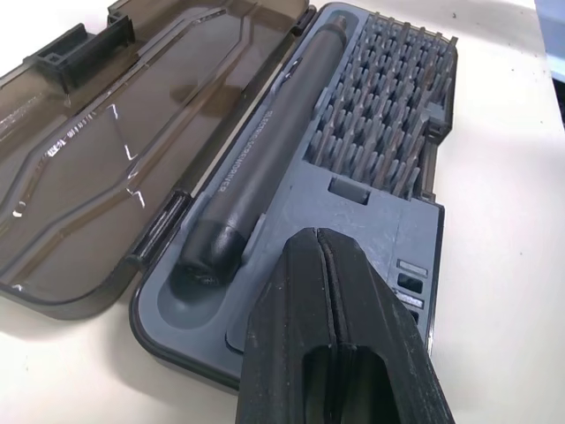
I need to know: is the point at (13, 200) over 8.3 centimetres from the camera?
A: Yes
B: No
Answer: A
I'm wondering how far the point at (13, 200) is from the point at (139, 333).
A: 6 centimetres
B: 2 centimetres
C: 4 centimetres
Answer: A
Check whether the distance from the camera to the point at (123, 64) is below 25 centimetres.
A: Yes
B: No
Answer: A
